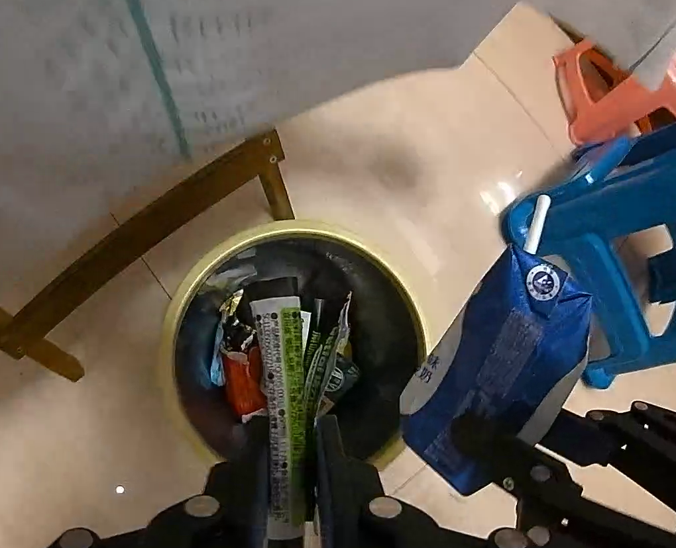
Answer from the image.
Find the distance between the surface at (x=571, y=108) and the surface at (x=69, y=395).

roughly 44.2 in

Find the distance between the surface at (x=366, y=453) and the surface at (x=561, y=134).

roughly 31.2 in

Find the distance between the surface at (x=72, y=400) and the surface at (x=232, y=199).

roughly 14.9 in

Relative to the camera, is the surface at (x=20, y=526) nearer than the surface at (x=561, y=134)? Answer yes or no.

yes

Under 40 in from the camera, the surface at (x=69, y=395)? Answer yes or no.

yes

